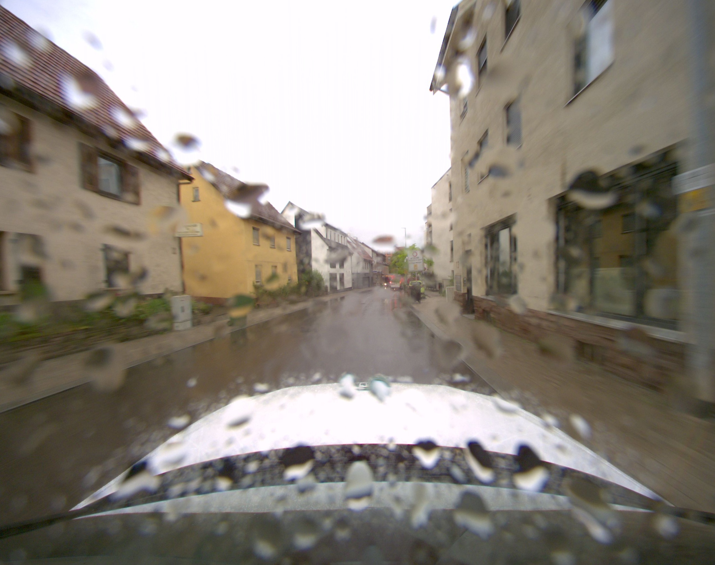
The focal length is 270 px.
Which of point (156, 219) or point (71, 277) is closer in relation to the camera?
point (71, 277)

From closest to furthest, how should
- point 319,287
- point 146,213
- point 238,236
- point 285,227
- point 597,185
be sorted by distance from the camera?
point 597,185 < point 146,213 < point 238,236 < point 285,227 < point 319,287

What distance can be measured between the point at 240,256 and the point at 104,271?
28.6 ft

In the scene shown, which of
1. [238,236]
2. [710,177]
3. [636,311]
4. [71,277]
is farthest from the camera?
[238,236]

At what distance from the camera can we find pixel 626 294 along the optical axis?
4.04 metres

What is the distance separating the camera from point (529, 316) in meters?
6.22

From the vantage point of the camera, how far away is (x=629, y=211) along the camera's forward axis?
12.8ft

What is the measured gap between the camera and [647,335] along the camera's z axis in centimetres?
348

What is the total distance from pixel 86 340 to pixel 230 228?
10.6 m

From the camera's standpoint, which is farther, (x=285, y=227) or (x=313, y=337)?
(x=285, y=227)

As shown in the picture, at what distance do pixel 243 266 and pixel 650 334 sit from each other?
16972 mm

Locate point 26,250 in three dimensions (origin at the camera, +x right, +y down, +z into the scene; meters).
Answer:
(-7.47, -0.66, 5.94)

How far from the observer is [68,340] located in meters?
6.03

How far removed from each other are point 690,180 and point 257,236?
18.3 metres

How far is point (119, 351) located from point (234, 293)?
1019cm

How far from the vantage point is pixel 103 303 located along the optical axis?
7.53m

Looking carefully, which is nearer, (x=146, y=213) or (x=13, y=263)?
(x=13, y=263)

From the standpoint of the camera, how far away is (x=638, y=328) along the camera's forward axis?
383cm

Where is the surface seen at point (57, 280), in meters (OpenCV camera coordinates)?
(-7.52, -0.02, 6.58)

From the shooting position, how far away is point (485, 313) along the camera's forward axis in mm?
8855

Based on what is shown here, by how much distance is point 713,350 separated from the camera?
2826mm

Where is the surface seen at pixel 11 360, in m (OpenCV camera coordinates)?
(-6.69, 1.51, 5.10)

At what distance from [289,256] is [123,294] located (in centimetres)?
1429
